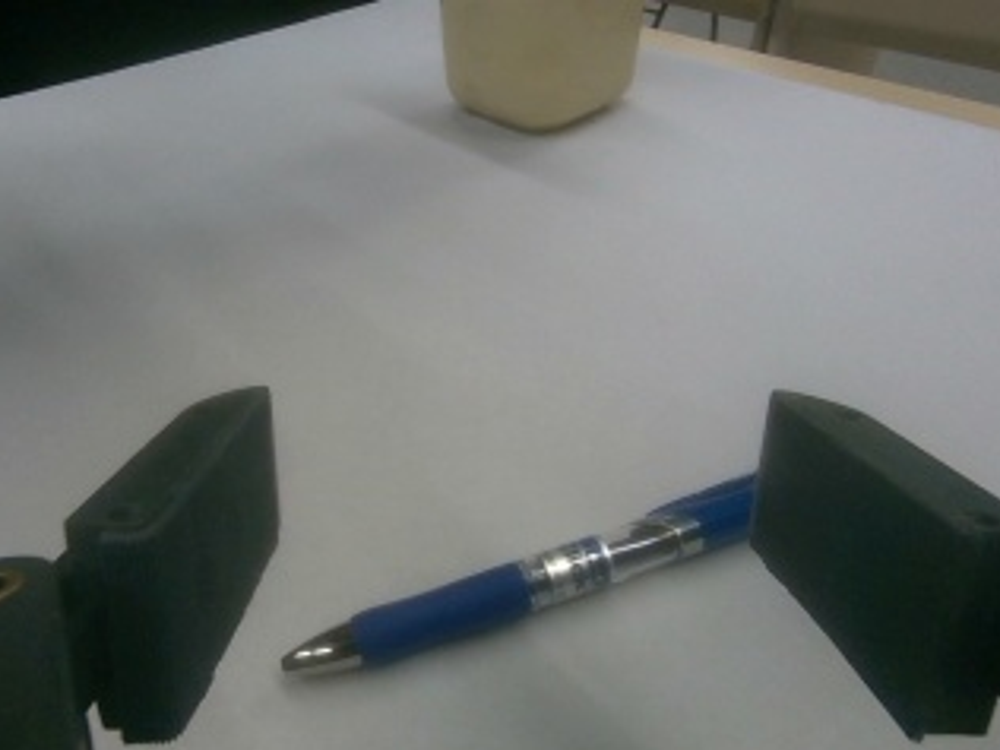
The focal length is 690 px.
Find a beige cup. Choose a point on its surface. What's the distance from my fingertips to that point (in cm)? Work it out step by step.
Where the fingertips would meet: at (509, 420), depth ~ 11.2 cm
Beige cup: at (542, 55), depth ~ 32.4 cm
Ahead = object depth - fingertip depth = 32.4 - 11.2 = 21.2 cm
Right of the fingertips ~ 3.3 cm
Down from the fingertips ~ -16.0 cm
Total distance = sqrt(ahead**2 + right**2 + down**2) = sqrt(21.2**2 + 3.3**2 + (-16.0)**2) = 26.8 cm
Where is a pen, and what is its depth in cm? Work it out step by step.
Pixel: (700, 523)
Edges: (515, 564), (532, 611)
Apparent span = sqrt((532 - 515)**2 + (611 - 564)**2) = 50 px
Real span ~ 1.1 cm
Distance = focal length * real span / apparent span = 690 * 1.1 / 50 = 15.2 cm
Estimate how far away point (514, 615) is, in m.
0.152
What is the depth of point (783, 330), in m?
0.228
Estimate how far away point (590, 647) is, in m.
0.151
